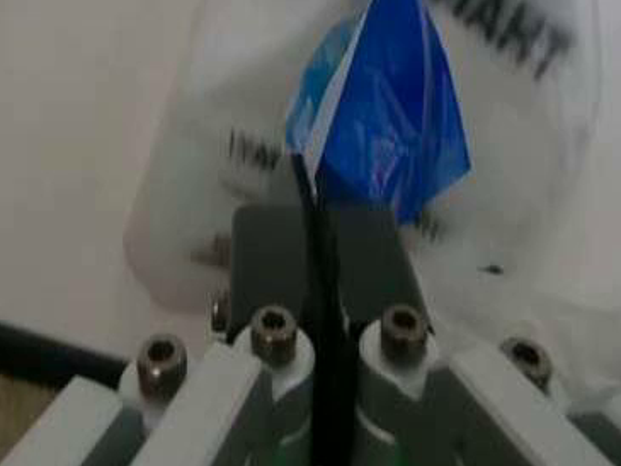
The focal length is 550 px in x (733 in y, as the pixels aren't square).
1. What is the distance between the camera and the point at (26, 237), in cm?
Approximately 41.8 centimeters.
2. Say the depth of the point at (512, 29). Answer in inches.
Approximately 16.1 inches.
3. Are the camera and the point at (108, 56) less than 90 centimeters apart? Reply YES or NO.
YES.
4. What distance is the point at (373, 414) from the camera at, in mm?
Approximately 94 millimeters.
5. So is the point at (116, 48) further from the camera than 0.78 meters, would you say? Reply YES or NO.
NO.
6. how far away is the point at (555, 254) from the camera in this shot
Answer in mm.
Approximately 531 millimeters.
